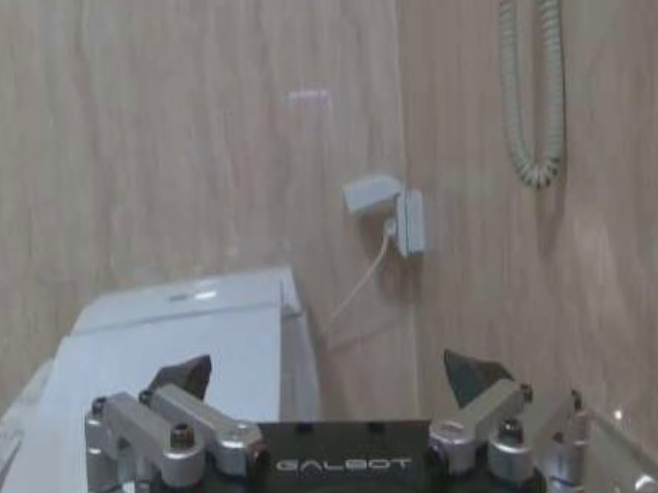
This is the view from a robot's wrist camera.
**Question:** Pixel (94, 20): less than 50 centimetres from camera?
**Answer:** no

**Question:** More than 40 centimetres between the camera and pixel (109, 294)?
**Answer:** yes

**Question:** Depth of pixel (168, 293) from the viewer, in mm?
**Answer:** approx. 932 millimetres

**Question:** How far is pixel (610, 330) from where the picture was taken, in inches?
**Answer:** approx. 17.7 inches

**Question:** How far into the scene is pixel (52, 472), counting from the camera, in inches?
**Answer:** approx. 27.6 inches

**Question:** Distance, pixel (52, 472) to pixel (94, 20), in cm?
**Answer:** approx. 75.2 centimetres

